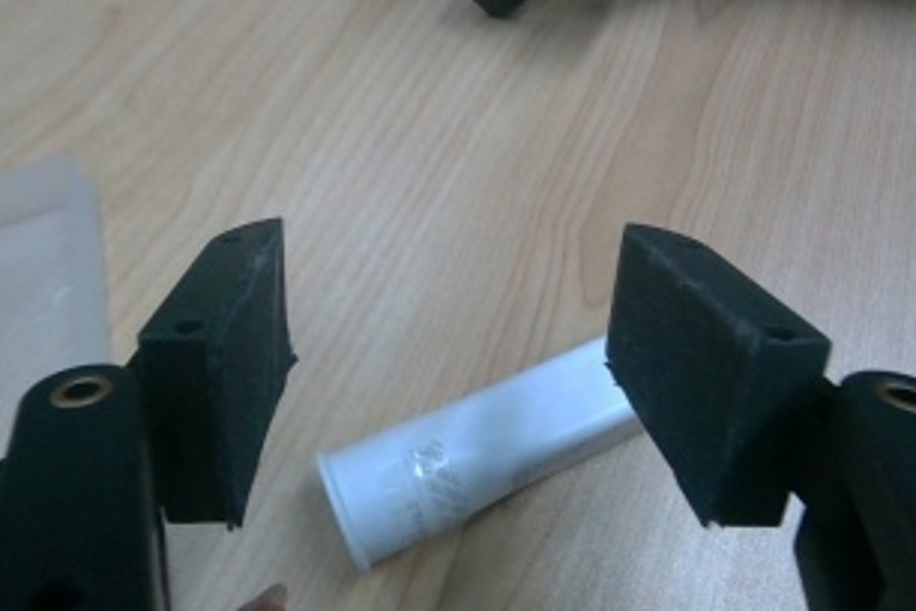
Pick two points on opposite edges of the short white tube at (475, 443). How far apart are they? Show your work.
Real span ~ 2.2 cm
Opposite edges: (458, 403), (499, 499)
Span in pixels = sqrt((499 - 458)**2 + (499 - 403)**2) = 104 px
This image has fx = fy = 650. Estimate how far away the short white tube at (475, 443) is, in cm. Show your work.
Distance = focal length * real span / span in pixels = 650 * 2.2 / 104 = 13.8 cm
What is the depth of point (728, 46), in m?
0.22
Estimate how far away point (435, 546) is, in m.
0.14
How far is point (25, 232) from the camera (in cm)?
20.7
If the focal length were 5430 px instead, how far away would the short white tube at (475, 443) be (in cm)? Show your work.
Distance = focal length * real span / span in pixels = 5430 * 2.2 / 104 = 114.9 cm
